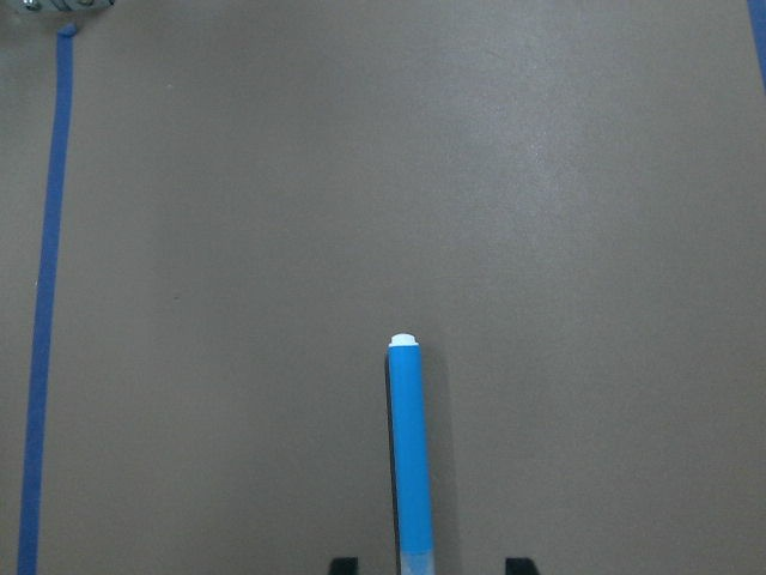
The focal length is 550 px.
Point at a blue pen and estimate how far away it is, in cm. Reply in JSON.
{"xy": [408, 413], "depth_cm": 26.6}
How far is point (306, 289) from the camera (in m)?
0.295
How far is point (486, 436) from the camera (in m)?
0.271
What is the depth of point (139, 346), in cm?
29.6
